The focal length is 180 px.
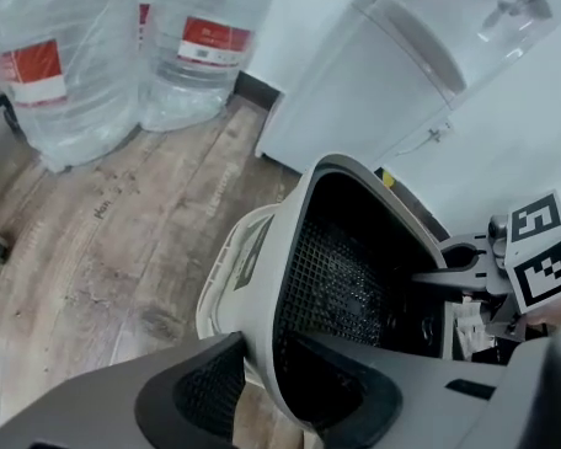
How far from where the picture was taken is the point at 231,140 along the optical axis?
48.6 centimetres

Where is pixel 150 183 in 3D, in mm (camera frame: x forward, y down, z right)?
(324, -88, -262)

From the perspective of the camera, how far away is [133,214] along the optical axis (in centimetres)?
28.5

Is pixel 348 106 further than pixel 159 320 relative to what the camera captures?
Yes

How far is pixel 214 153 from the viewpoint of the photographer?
438 mm

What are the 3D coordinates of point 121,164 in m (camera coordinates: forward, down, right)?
(0.305, -0.135, -0.331)

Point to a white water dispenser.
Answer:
[400,59]

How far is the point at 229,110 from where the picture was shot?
546 millimetres

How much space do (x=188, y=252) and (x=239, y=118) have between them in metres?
0.460

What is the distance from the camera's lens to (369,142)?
41.2cm

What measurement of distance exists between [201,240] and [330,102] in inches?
15.18

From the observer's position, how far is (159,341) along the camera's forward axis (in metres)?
0.226

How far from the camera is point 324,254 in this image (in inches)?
6.72

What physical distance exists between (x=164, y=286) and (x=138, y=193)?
0.190 metres

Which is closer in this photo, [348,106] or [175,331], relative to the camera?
[175,331]

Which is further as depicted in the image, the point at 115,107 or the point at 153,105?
the point at 153,105

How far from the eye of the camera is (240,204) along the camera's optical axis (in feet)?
1.355

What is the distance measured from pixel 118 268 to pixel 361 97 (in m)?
0.552
